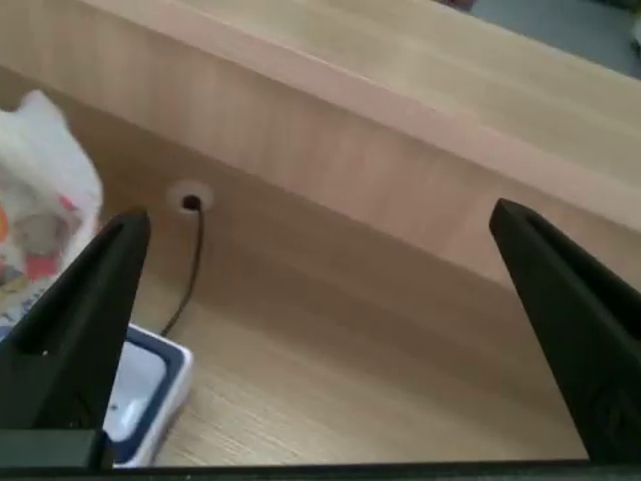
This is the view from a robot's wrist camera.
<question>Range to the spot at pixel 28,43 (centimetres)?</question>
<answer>It's roughly 53.8 cm from the lens.</answer>
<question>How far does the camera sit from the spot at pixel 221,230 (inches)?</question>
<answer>Maybe 20.8 in.</answer>
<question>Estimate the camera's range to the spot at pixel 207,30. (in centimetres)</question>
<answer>Around 31.5 cm.</answer>
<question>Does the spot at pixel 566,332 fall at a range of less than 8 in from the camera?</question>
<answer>yes</answer>
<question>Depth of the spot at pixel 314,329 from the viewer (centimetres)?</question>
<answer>48.0 cm, roughly.</answer>
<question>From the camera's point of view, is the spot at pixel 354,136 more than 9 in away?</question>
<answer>yes</answer>
